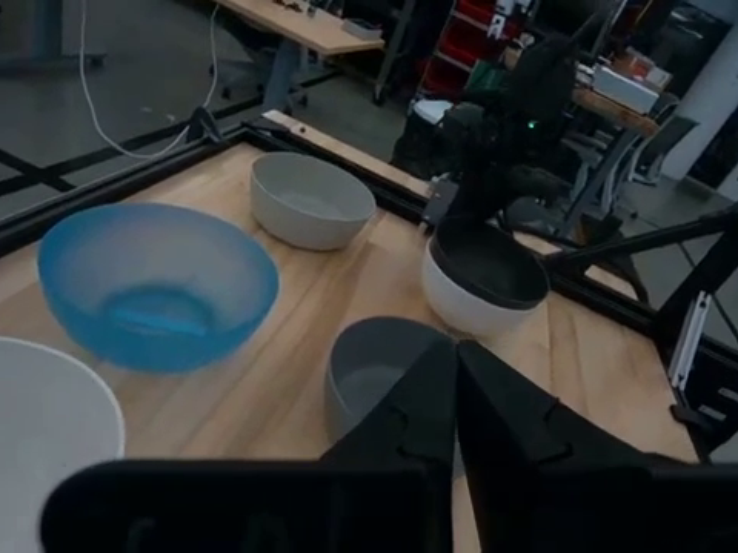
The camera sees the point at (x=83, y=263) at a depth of 419 millimetres.
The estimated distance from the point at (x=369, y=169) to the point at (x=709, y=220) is 527 millimetres.
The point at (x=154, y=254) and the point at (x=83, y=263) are 62 millimetres apart.
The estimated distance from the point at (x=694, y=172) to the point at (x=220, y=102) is 4594 millimetres.
